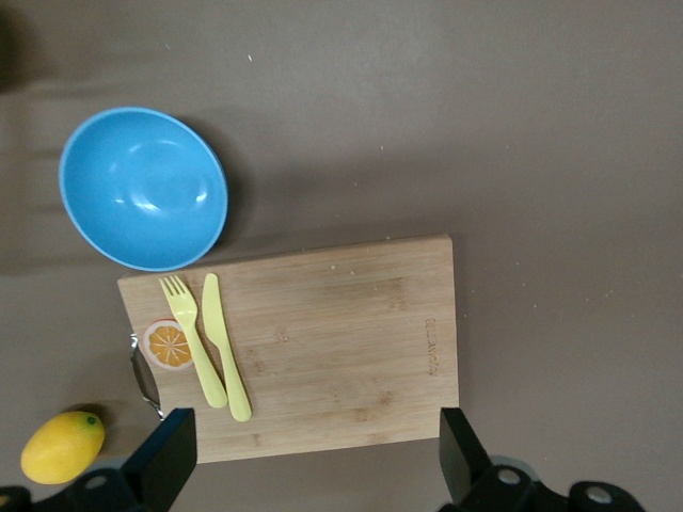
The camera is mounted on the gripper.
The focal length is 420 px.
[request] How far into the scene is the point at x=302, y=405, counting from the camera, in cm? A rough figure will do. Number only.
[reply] 46
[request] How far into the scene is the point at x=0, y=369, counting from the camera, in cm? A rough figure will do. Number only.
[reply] 45
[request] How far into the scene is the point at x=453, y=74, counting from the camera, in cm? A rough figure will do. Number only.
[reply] 36
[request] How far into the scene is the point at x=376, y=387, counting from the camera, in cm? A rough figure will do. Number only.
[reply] 45
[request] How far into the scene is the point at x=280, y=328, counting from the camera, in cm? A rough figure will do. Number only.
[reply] 43
